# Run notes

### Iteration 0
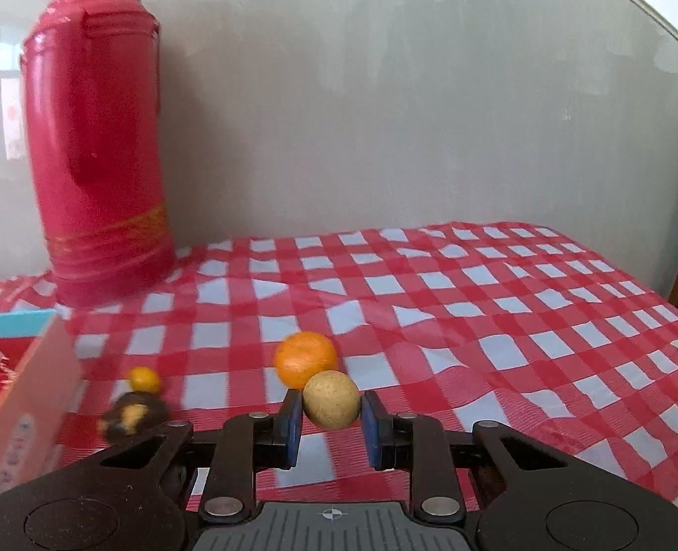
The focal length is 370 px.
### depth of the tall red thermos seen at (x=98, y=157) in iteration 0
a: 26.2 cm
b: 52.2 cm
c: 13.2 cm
a

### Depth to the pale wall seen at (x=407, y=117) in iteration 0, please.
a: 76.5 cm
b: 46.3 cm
b


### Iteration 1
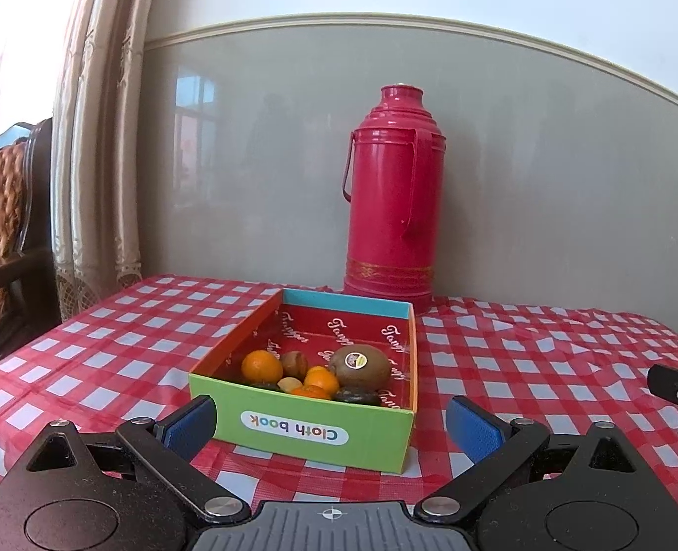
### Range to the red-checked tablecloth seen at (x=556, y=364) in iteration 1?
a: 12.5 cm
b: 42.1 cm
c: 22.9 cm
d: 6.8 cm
b

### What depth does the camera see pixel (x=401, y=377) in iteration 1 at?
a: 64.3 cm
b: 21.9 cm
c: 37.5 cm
c

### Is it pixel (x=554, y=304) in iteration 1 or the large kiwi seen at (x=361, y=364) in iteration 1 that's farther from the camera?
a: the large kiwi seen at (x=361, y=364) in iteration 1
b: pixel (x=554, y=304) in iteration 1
b

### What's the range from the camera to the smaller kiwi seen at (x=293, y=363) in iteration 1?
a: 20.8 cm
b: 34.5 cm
b

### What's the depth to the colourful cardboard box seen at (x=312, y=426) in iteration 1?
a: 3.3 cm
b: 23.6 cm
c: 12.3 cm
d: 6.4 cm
b

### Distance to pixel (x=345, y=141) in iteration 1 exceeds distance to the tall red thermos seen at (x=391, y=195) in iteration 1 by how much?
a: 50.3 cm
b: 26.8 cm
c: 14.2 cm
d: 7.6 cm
c

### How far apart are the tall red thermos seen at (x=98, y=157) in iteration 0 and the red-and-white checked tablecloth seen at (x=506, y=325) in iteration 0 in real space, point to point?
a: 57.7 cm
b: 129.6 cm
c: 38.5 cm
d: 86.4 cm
c

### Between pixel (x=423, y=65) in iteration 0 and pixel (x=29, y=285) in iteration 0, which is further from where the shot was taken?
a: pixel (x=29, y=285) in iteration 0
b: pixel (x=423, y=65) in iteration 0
b

